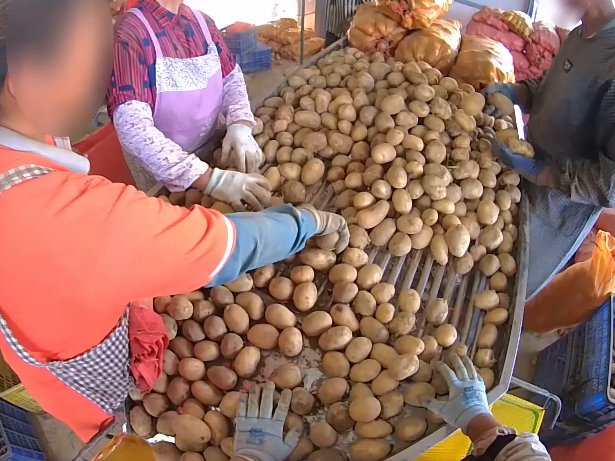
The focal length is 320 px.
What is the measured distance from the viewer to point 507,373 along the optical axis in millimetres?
497

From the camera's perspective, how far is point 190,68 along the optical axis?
0.690 m

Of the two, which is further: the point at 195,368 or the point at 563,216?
the point at 563,216

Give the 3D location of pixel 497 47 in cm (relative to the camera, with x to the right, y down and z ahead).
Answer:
(98.3, -90.8, 118.0)

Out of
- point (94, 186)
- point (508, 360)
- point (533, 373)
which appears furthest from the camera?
point (533, 373)

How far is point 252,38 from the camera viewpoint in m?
3.078

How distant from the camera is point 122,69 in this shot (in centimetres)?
54.6

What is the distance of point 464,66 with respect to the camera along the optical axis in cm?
110.2

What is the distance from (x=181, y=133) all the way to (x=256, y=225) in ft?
1.608

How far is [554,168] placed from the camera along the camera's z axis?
0.631 metres

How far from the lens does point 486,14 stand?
7.130 ft

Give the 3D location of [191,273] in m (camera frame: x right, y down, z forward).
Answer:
(-0.147, 0.056, 0.378)

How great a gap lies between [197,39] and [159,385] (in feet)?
2.814

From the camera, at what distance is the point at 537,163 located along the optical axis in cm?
67.1

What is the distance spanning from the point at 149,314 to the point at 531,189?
1.067 metres

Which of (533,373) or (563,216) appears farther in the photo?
(533,373)

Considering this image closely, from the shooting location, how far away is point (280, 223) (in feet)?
1.714

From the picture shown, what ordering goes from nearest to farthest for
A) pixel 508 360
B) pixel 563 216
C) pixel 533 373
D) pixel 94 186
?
1. pixel 94 186
2. pixel 508 360
3. pixel 563 216
4. pixel 533 373

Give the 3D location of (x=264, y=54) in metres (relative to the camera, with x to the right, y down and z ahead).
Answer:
(-0.501, -2.054, 3.248)

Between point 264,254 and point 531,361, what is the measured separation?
1.621 meters

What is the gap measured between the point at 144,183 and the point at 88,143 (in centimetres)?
64.8

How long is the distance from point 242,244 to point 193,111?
52.4 centimetres
